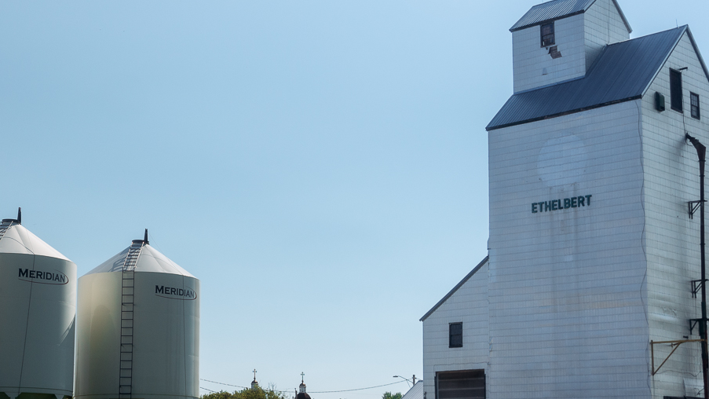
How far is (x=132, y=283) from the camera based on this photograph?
149 ft

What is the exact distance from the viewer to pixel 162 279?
45.8 metres

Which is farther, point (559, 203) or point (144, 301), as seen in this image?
point (559, 203)

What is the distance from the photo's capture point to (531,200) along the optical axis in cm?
5753

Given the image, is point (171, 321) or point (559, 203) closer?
point (171, 321)

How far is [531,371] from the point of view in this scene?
56026mm

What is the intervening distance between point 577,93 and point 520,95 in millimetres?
4146

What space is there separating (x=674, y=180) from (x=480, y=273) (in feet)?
37.0

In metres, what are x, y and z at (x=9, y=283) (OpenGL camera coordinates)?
(-13.42, -3.28, -41.19)

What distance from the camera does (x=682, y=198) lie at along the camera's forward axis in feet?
186

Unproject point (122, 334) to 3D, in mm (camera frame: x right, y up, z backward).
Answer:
(-9736, -5661, -44888)

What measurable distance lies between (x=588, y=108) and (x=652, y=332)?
11.7 m

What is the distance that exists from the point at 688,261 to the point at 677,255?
3.35 feet

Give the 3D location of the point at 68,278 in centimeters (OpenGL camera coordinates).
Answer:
(-1157, -320, -4314)

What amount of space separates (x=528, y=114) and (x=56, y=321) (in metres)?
28.3

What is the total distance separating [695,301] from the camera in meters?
56.2

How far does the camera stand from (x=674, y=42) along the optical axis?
58.2 metres

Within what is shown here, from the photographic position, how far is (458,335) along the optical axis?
60.9m

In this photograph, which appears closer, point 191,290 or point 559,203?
point 191,290

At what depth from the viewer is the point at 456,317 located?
61134mm

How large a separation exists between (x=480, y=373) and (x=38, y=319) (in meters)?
28.6
